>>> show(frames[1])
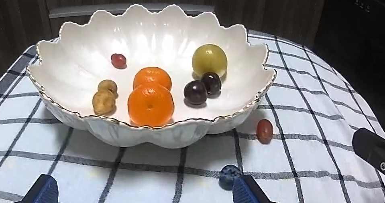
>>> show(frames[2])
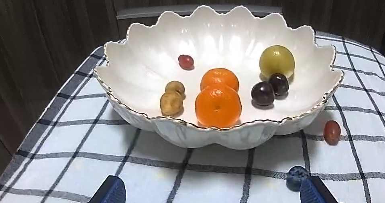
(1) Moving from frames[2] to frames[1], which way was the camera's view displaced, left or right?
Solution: Right.
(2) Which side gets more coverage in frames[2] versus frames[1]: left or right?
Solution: Left.
